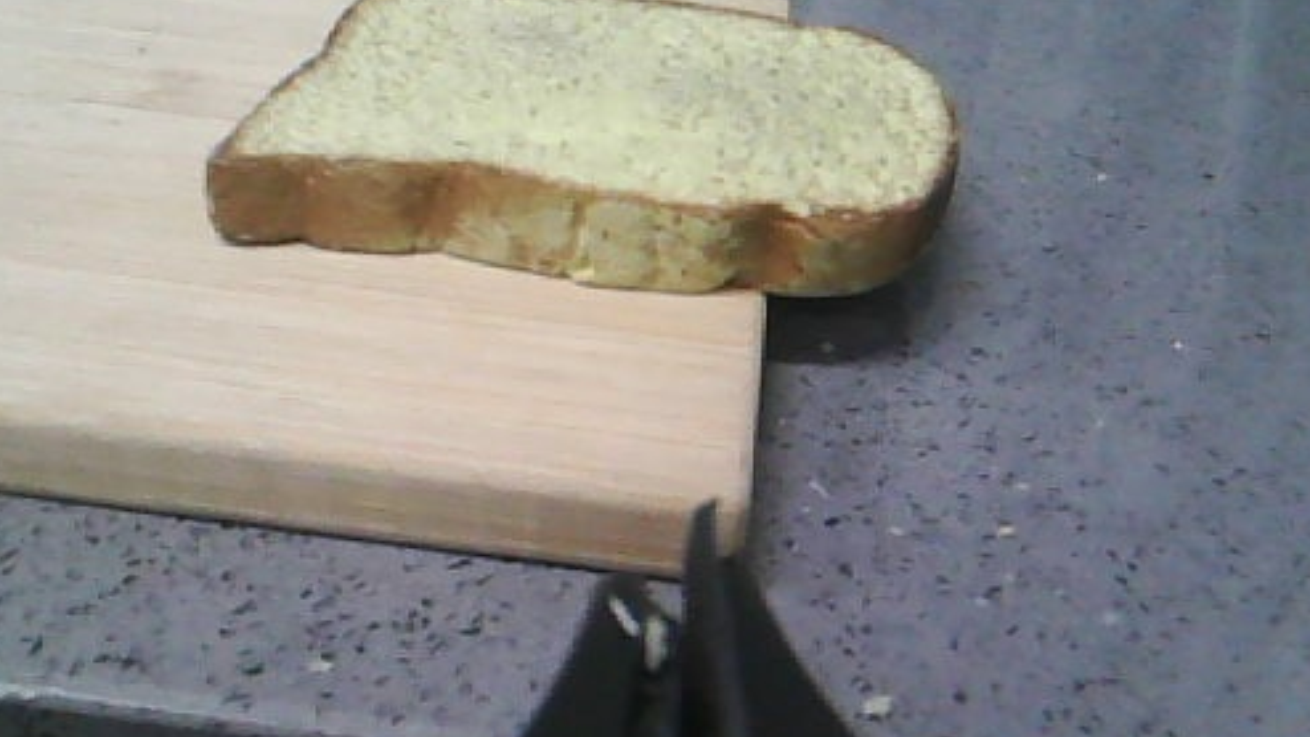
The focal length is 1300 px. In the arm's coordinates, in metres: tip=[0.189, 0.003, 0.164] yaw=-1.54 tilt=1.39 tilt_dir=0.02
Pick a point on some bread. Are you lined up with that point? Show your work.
Bread: at (582, 133)
Where the gripper would land if it went straight down: below the picture
Error right in the picture ≈ -0.017 m
Error up in the picture ≈ 0.167 m
Picture right, in the arm's axes = (cos(yaw), sin(yaw)) = (cos(-1.54), sin(-1.54)) = (0.031, -1.000)
Picture up, in the arm's axes = (-sin(yaw), cos(yaw)) = (1.000, 0.031)
Move = error right * picture right + error up * picture up = -0.017 * (0.031, -1.000) + 0.167 * (1.000, 0.031) = (0.166, 0.022) m
Goal = tip + move = (0.189, 0.003) + (0.166, 0.022) = (0.355, 0.025) m
Distance to move = sqrt(0.166^2 + 0.022^2) = 0.167 m
Lined up (within 0.02 m)? 0.167 >= 0.02, so no
